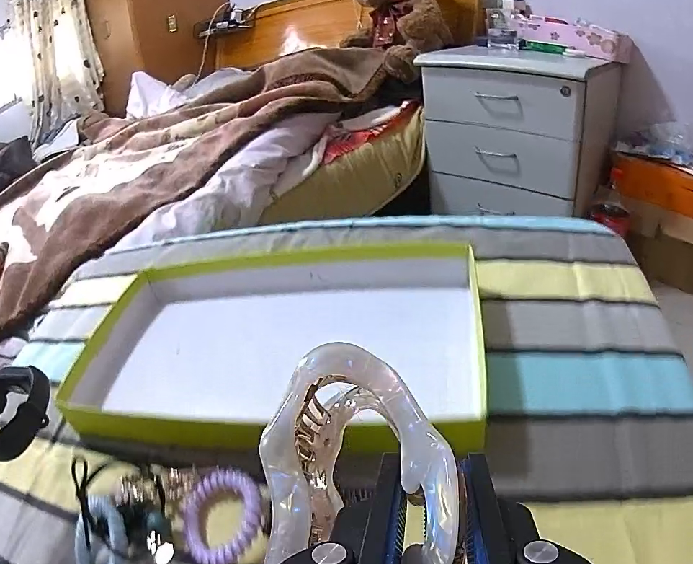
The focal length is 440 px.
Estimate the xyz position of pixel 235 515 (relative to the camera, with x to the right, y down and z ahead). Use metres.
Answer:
(-0.060, 0.113, 0.196)

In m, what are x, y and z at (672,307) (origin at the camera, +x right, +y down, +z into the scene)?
(0.819, 0.035, 0.907)

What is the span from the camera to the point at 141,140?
130.1 cm

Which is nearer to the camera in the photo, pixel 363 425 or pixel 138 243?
pixel 363 425

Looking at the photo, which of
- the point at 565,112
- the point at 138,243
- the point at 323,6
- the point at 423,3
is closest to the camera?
the point at 138,243

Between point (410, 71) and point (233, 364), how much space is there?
3.131 feet

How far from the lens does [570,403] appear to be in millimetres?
212

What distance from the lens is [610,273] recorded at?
0.297m

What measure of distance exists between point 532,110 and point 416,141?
0.307 m

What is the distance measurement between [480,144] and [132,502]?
966mm

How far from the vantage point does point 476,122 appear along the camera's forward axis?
3.054 ft

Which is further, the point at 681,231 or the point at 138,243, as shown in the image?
the point at 681,231

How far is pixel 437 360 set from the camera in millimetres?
256

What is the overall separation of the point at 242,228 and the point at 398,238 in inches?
17.29

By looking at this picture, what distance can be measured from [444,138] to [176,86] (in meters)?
1.516

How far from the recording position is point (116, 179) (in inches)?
39.06

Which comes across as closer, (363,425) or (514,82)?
(363,425)

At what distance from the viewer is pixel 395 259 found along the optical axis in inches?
12.31

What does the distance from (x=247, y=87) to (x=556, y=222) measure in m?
1.166

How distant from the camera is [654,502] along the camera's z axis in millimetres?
151

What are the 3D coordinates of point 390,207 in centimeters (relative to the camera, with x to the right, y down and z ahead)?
(11.4, -20.2, 118.3)

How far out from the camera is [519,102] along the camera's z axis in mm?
838

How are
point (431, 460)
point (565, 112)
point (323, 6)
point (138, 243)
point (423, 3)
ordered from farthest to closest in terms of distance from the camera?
1. point (323, 6)
2. point (423, 3)
3. point (565, 112)
4. point (138, 243)
5. point (431, 460)
